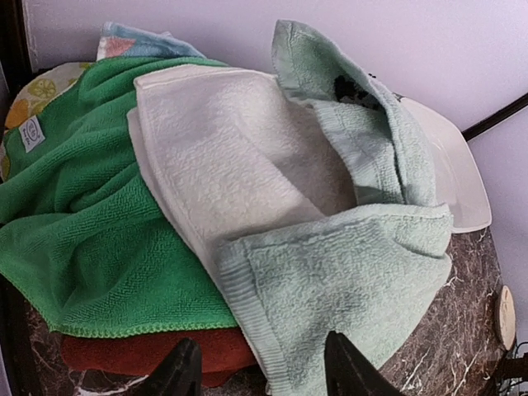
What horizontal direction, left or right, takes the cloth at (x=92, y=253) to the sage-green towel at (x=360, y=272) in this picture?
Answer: right
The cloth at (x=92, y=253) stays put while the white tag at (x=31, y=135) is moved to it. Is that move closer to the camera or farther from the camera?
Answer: closer
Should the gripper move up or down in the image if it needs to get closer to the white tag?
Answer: up
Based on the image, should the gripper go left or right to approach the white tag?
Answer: left
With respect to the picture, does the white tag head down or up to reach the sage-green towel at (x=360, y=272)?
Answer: down
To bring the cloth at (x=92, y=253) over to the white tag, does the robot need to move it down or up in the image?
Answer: up
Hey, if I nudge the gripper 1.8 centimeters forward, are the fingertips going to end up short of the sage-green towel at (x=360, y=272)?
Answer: Yes.
